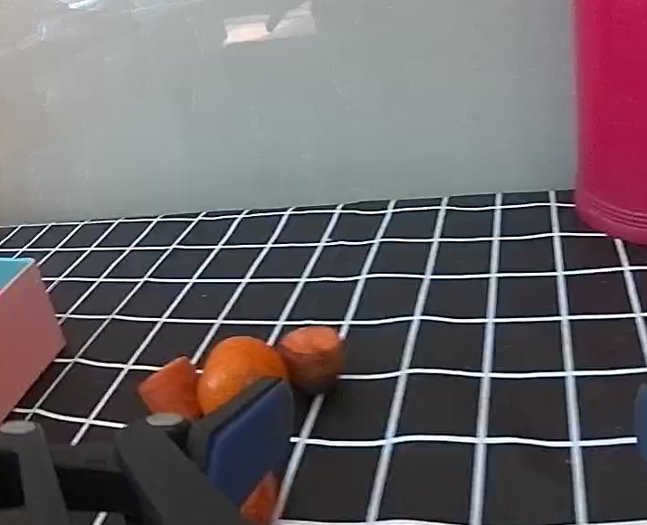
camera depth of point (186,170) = 555 mm
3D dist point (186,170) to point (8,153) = 200 mm
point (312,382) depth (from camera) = 295 mm
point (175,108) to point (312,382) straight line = 318 mm
